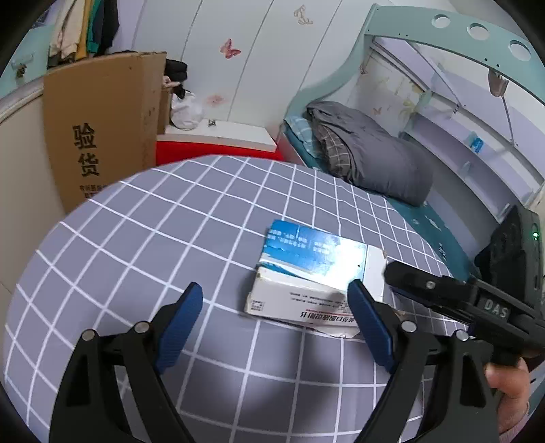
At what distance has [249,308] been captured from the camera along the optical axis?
123 mm

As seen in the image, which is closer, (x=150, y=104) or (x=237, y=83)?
(x=150, y=104)

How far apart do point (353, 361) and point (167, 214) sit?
19.6 cm

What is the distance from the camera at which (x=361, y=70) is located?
1117mm

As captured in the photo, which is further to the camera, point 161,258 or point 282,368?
point 161,258

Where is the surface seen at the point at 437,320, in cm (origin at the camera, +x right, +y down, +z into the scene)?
(20.0, 11.3, 18.0)

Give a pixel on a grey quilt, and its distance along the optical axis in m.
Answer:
[368, 150], 0.923 m

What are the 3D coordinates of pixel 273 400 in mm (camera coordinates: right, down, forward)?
(-1, 105, 95)

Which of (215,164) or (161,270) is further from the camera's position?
(215,164)

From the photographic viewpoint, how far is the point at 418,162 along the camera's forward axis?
1033 mm

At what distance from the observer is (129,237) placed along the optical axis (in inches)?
5.51

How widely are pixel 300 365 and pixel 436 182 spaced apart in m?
1.87

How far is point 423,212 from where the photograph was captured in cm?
121.6

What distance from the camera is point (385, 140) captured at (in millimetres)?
1010

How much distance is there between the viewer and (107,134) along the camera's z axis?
0.49 meters

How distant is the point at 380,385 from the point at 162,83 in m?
1.17

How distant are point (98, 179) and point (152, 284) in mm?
795

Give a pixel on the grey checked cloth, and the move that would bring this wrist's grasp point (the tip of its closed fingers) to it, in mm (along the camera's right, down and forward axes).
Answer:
(170, 232), offset (-85, -31, 28)

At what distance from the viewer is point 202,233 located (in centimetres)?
16.9

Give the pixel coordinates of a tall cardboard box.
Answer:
(99, 130)
